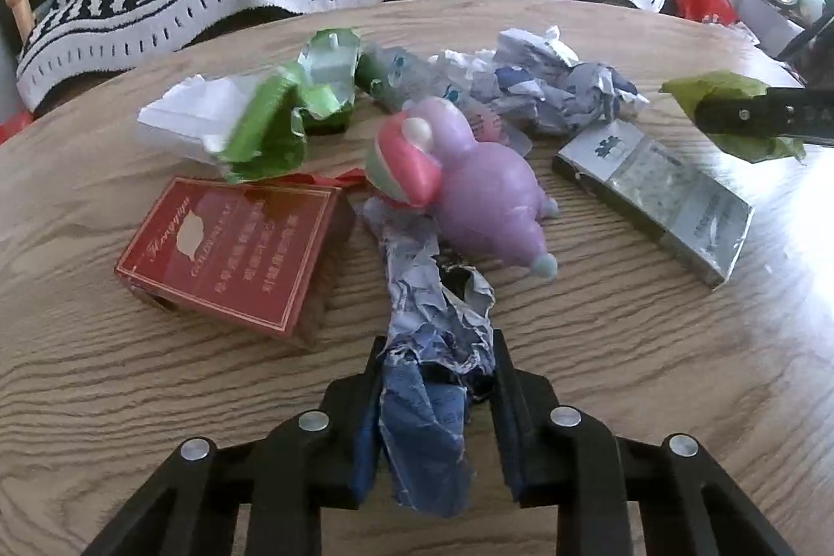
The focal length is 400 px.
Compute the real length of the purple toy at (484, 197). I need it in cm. approximately 6.5 cm
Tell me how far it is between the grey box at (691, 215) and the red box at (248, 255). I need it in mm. approximately 190 mm
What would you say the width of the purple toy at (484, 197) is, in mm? approximately 37 mm
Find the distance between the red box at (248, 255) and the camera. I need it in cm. approximately 12.6 cm
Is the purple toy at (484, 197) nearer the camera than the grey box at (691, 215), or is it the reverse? the purple toy
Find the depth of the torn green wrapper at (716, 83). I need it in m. approximately 0.157 m
